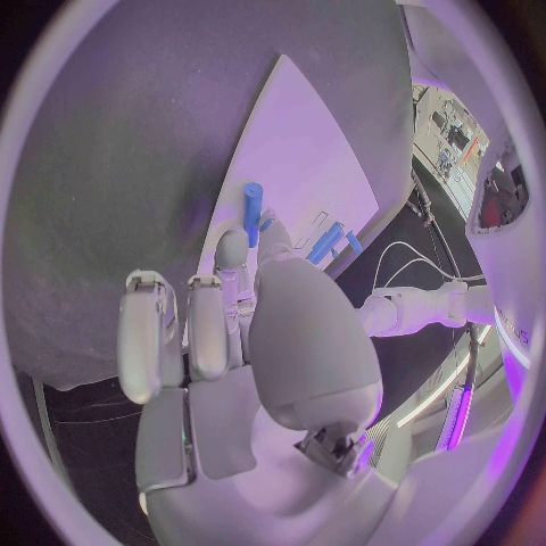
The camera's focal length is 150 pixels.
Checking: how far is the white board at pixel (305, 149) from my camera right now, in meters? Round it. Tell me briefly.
Approximately 0.11 m.
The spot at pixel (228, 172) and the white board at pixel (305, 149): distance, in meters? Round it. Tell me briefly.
Somewhere around 0.07 m.
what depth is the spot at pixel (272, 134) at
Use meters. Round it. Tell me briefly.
I'd estimate 0.09 m.
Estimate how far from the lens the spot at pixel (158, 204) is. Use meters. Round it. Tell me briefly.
The depth is 0.08 m.
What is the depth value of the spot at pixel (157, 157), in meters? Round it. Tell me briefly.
0.06 m.
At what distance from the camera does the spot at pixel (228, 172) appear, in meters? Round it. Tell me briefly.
It's about 0.10 m away.
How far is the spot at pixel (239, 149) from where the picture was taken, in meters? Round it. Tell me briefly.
Its depth is about 0.09 m.
